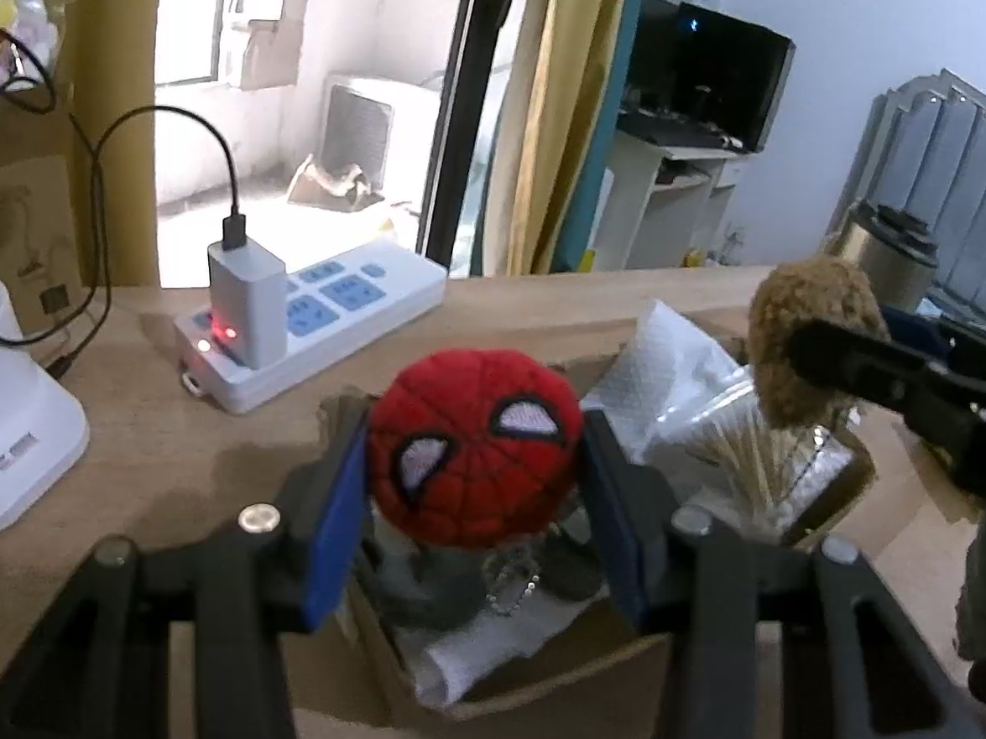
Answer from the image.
### How wide must the gripper open to fit around the red Spider-Man plush ball?
Around 4.4cm across.

### Camera-to-white power strip at <360, 295> range?
Roughly 33.3cm.

### Distance, the red Spider-Man plush ball at <472, 439> to the brown plush at <821, 288>?
Just about 12.6cm.

